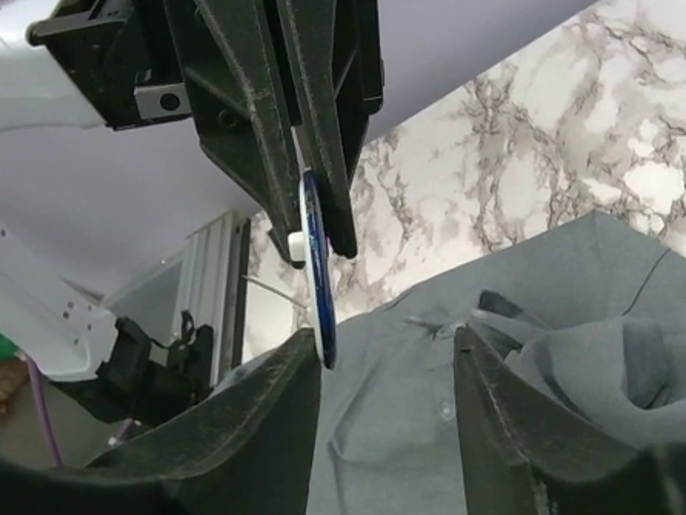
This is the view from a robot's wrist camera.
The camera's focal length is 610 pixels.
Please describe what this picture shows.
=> Two robotic grippers are positioned above a piece of grey clothing on a marble-patterned table, with the upper one grasping a thin blue and white object.
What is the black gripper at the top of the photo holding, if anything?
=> It is holding a thin, flat object with a blue face and a pale edge, seen nearly edge-on.
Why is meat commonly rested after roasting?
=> Resting allows the juices to redistribute, so that less liquid is lost when the meat is carved.
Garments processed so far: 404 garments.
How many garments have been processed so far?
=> 404 garments.
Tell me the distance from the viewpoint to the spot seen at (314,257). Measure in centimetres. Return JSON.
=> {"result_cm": 12.2}
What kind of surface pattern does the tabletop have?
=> A white and brown-grey marble pattern.
